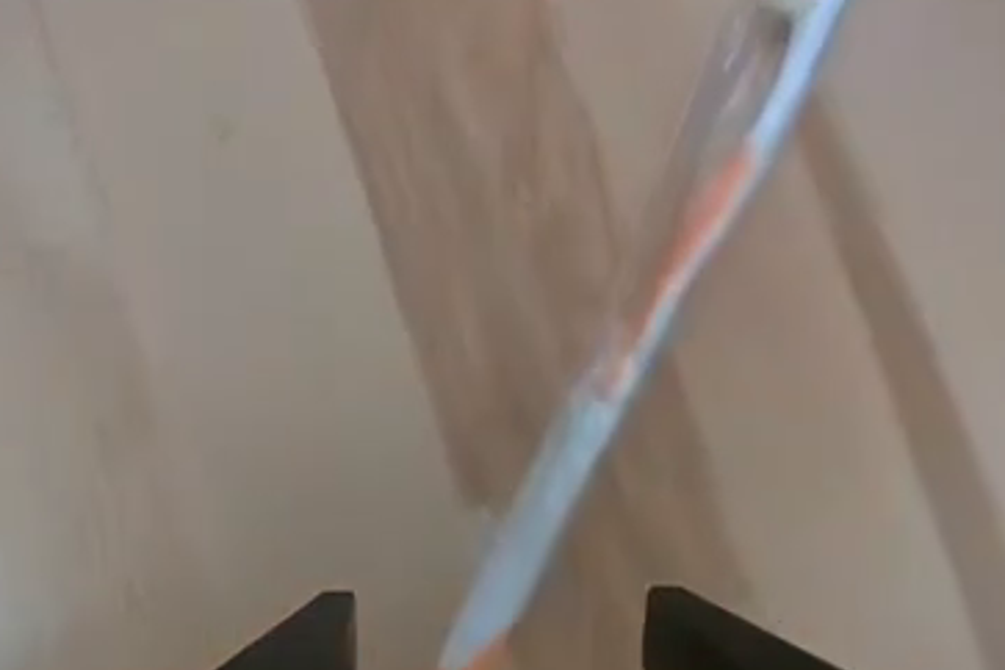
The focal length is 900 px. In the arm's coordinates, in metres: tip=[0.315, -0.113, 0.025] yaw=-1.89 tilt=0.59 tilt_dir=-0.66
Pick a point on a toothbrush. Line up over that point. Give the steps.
Toothbrush: pixel (519, 571)
Where the gripper would land: (443, 629)
Error right in the picture ≈ 0.013 m
Error up in the picture ≈ 0.009 m
Picture right, in the arm's axes = (cos(yaw), sin(yaw)) = (cos(-1.89), sin(-1.89)) = (-0.314, -0.949)
Picture up, in the arm's axes = (-sin(yaw), cos(yaw)) = (0.949, -0.314)
Move = error right × picture right + error up × picture up = 0.013 × (-0.314, -0.949) + 0.009 × (0.949, -0.314) = (0.004, -0.015) m
Goal = tip + move = (0.315, -0.113) + (0.004, -0.015) = (0.319, -0.128) m
Length of the move = √(0.004² + (-0.015)²) = 0.016 m
Lined up already (within 0.02 m)? 0.016 < 0.02, so yes
